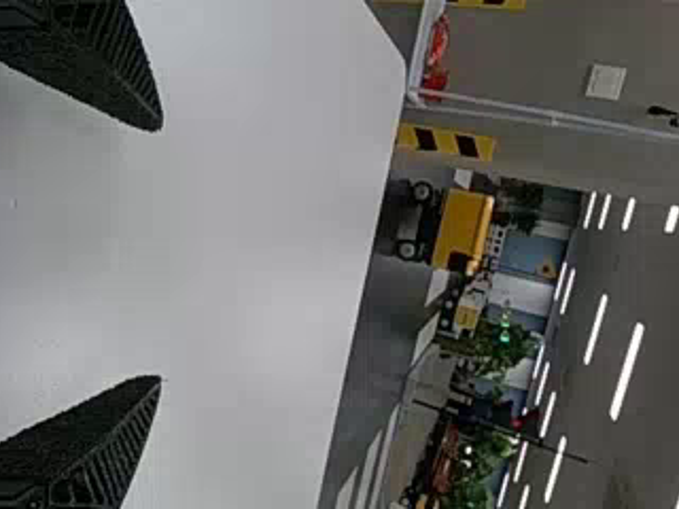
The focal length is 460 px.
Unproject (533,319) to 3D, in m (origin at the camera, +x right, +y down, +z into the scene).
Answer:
(4.920, 1.639, 11.519)

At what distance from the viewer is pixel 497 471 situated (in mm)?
10450

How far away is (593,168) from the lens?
184.4cm

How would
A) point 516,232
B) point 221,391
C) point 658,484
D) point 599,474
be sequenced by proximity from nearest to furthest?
point 221,391
point 658,484
point 599,474
point 516,232

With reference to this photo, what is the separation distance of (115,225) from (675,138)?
185.9 centimetres

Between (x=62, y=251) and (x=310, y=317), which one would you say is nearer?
(x=62, y=251)

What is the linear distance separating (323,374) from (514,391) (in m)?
12.048

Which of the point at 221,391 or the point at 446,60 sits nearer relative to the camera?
the point at 221,391

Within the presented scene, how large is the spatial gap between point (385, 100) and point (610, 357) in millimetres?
7543

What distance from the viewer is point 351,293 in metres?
0.574

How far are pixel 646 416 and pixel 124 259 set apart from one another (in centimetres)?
594.9

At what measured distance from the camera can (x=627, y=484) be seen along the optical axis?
4787mm

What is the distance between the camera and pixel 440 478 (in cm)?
987.3

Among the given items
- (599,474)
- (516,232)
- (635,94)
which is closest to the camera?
(635,94)

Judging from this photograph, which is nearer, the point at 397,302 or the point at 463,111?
the point at 463,111

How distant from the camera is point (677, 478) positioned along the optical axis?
377.3cm

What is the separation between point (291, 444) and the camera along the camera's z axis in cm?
50.0

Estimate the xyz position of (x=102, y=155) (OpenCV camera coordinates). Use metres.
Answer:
(-0.102, -0.043, 0.200)

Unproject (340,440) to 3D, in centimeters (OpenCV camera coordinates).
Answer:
(1.1, 161.7, 399.8)

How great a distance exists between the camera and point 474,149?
202.1 centimetres

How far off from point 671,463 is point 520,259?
8.146m

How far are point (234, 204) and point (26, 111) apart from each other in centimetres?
14.0

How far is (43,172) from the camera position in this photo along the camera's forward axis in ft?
0.581
